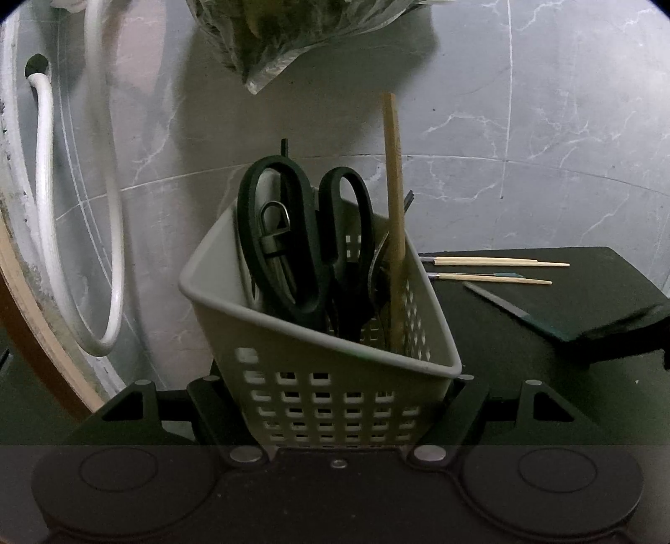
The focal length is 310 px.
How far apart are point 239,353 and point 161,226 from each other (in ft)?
1.259

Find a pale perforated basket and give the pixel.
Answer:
[335,397]

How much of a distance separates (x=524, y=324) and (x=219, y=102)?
0.438m

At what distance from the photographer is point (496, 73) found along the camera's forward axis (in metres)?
0.303

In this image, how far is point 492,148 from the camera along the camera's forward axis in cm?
36.5

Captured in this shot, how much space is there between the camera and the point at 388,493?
4.6 centimetres

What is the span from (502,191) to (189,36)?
472 millimetres

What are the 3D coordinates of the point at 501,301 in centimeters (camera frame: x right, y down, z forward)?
(19.8, 1.8, 34.2)

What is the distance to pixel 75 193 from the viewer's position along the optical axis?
1.059 feet

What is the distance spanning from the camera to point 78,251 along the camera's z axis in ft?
1.132

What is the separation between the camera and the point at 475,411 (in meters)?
0.075

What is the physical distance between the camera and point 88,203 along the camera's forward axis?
344mm

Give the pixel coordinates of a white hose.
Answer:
(45, 209)

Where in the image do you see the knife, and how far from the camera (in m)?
[498, 299], 0.346 m

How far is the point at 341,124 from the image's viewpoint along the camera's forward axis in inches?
13.38

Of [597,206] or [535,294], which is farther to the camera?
[597,206]

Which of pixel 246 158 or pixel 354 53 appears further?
pixel 246 158

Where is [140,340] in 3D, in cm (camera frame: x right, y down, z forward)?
(-36.8, 10.1, 49.8)

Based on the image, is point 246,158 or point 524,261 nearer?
point 246,158

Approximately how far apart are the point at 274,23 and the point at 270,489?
0.838 ft

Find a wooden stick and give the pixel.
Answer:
(393,209)
